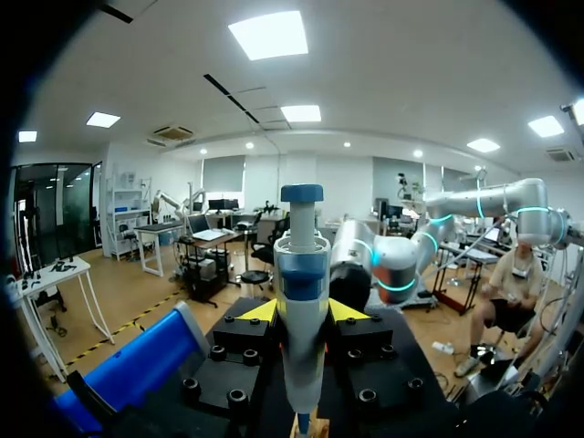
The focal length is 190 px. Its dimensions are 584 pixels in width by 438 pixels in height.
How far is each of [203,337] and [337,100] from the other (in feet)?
9.557

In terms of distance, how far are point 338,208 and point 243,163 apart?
3.117m

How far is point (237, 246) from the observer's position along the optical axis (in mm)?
4371

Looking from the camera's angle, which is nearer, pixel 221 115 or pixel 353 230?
pixel 353 230

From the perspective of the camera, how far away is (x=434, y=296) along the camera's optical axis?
6.792ft

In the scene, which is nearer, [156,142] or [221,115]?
[221,115]

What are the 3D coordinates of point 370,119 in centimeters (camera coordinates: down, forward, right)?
(-186.1, 280.7, 117.9)

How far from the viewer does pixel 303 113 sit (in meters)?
2.686

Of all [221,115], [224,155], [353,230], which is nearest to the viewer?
[353,230]

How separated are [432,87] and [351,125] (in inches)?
74.47

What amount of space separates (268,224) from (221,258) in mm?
1509

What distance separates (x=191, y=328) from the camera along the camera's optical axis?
23.3 centimetres

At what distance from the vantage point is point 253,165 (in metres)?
5.440

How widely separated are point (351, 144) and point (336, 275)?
4.442 metres

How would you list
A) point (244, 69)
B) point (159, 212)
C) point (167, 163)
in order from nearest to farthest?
point (244, 69)
point (159, 212)
point (167, 163)

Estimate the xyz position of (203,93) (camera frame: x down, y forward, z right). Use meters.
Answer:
(-1.776, 1.847, -1.294)

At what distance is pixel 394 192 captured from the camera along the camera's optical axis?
16.682 ft

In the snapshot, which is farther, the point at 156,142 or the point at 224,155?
the point at 224,155

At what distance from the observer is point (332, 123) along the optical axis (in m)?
3.190

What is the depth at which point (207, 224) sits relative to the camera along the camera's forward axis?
2.295m

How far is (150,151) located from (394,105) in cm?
533.9

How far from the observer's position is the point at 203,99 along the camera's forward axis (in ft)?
6.513

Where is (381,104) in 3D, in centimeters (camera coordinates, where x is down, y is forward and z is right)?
(-176.4, 217.5, 114.6)
